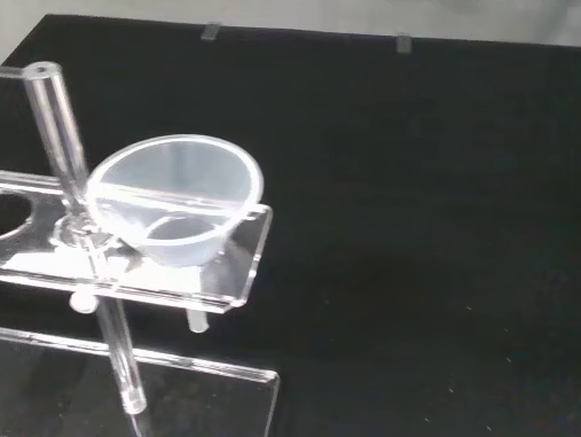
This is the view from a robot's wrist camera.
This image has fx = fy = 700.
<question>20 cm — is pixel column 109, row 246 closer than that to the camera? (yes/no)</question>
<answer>no</answer>
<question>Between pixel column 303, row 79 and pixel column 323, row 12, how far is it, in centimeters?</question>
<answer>I'd say 42.4 cm.</answer>
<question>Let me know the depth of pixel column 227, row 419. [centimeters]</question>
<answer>Its depth is about 50.0 cm.</answer>
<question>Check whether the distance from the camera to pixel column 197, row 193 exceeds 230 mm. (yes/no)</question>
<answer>yes</answer>
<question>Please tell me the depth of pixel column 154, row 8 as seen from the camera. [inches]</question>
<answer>Around 50.2 in.</answer>
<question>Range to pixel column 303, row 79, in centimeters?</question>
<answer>It's 84.4 cm away.</answer>
